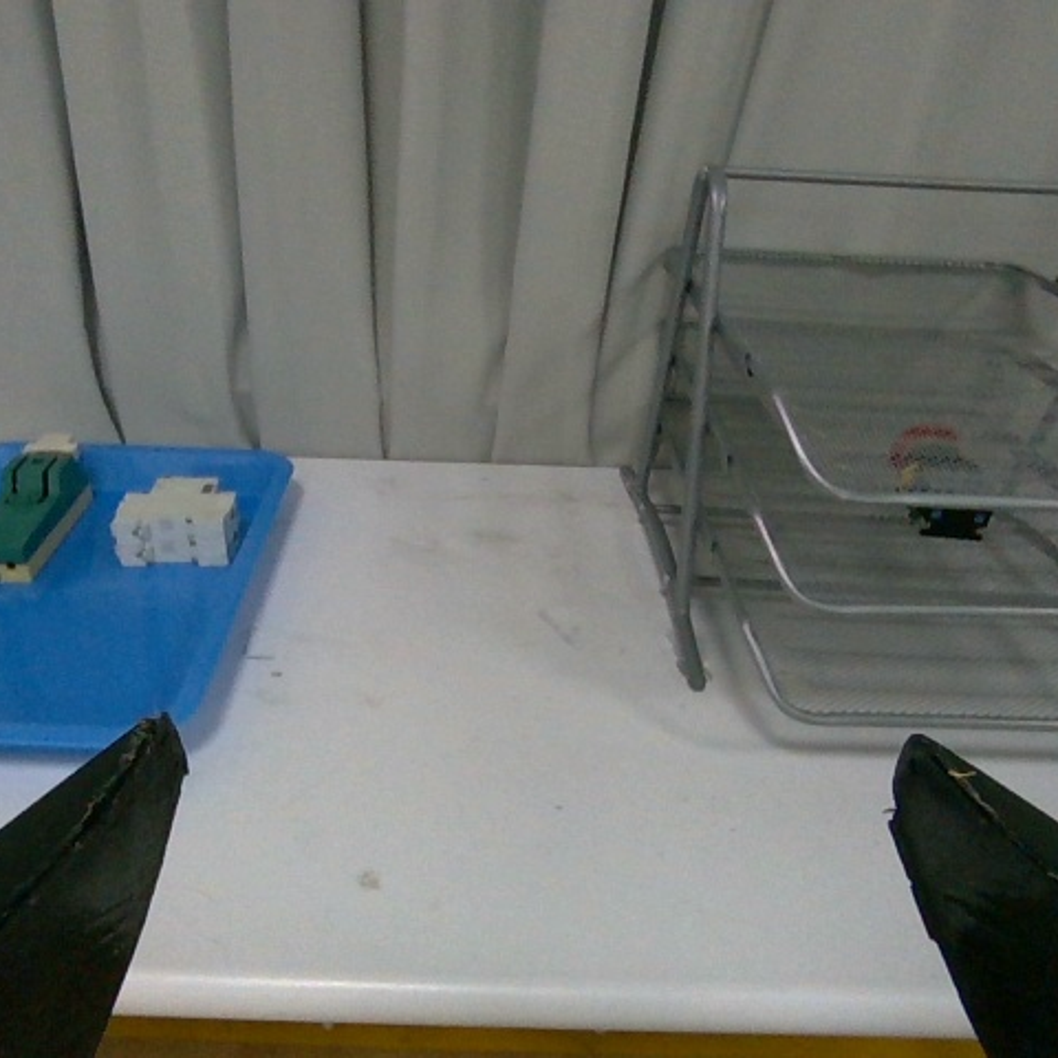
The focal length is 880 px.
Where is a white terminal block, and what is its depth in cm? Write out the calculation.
Position in the image: (184, 519)
Opposite edges: (113, 521), (236, 521)
Size in the image = 236 - 113 = 123 px
Actual size ≈ 8.3 cm
Depth = focal length · actual size / size in the image = 880 · 8.3 / 123 = 59.4 cm
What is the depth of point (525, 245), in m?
0.624
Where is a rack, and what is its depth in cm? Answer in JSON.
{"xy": [997, 585], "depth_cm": 58.7}
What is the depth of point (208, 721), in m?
0.473
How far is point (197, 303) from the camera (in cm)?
65.7
